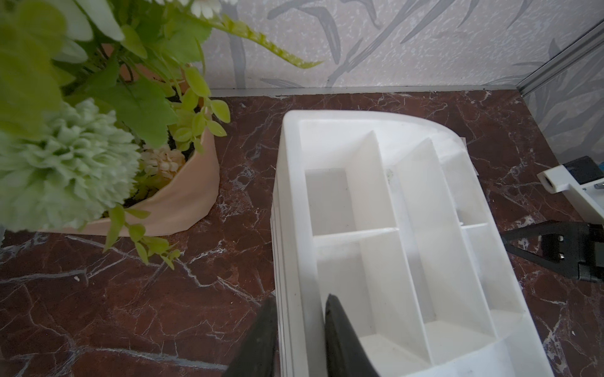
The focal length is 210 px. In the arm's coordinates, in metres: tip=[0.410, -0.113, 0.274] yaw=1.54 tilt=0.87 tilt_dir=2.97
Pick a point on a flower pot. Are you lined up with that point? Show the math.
Flower pot: at (181, 203)
Where the gripper would land if it went straight down: (301, 306)
Error right in the image ≈ -0.107 m
Error up in the image ≈ 0.081 m
Image right, in the arm's axes = (cos(yaw), sin(yaw)) = (cos(1.54), sin(1.54)) = (0.031, 1.000)
Image up, in the arm's axes = (-sin(yaw), cos(yaw)) = (-1.000, 0.031)
Move = error right × image right + error up × image up = -0.107 × (0.031, 1.000) + 0.081 × (-1.000, 0.031) = (-0.084, -0.104) m
New position = tip + move = (0.410, -0.113) + (-0.084, -0.104) = (0.326, -0.217) m
Distance to move = √((-0.084)² + (-0.104)²) = 0.134 m
Lined up (within 0.02 m)? 0.134 ≥ 0.02, so no
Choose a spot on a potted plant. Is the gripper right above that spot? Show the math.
Potted plant: at (110, 113)
Where the gripper would land if it went straight down: (301, 306)
Error right in the image ≈ -0.100 m
Error up in the image ≈ 0.085 m
Image right, in the arm's axes = (cos(yaw), sin(yaw)) = (cos(1.54), sin(1.54)) = (0.031, 1.000)
Image up, in the arm's axes = (-sin(yaw), cos(yaw)) = (-1.000, 0.031)
Move = error right × image right + error up × image up = -0.100 × (0.031, 1.000) + 0.085 × (-1.000, 0.031) = (-0.088, -0.097) m
New position = tip + move = (0.410, -0.113) + (-0.088, -0.097) = (0.322, -0.210) m
Distance to move = √((-0.088)² + (-0.097)²) = 0.131 m
Lined up (within 0.02 m)? 0.131 ≥ 0.02, so no
